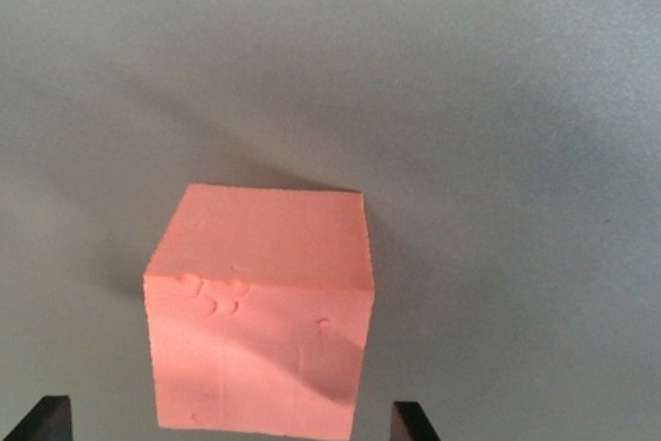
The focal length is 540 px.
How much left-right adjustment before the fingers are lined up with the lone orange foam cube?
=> right 10 mm
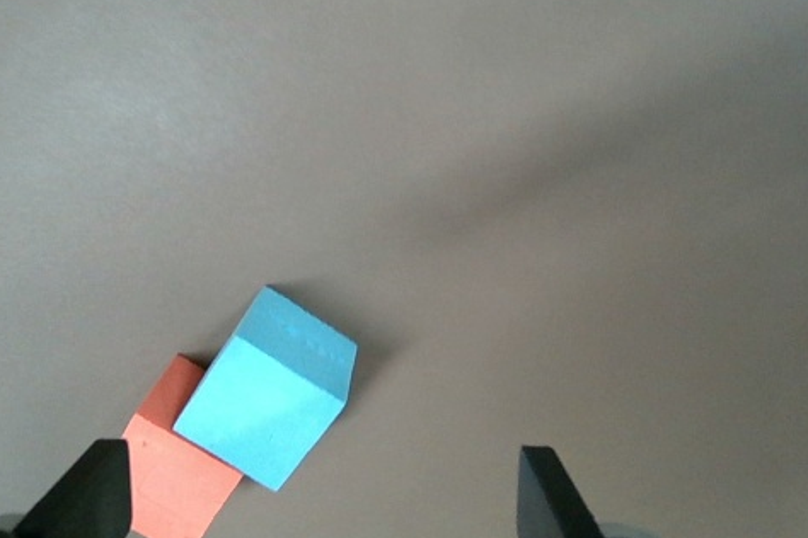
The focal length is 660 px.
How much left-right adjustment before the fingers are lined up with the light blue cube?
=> left 34 mm
